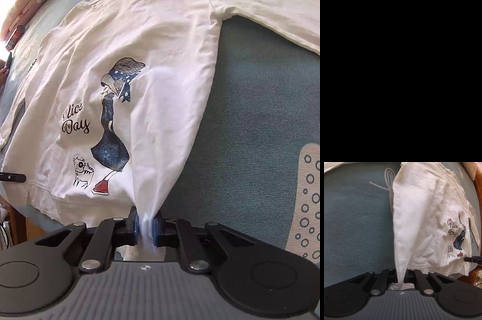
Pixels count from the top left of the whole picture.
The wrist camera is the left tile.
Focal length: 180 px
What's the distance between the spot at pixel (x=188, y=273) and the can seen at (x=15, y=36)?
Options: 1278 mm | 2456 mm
1278 mm
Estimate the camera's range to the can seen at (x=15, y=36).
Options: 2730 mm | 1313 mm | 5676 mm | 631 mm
631 mm
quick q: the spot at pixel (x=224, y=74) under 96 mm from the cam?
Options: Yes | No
No
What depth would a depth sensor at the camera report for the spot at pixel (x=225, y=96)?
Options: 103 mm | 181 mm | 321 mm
181 mm
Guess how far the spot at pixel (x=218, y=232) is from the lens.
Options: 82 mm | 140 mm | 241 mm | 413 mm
82 mm
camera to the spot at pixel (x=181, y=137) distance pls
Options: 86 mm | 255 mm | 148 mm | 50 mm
148 mm
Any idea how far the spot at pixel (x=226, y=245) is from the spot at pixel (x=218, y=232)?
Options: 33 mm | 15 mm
15 mm
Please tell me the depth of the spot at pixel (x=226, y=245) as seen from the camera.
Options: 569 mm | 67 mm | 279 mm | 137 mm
67 mm
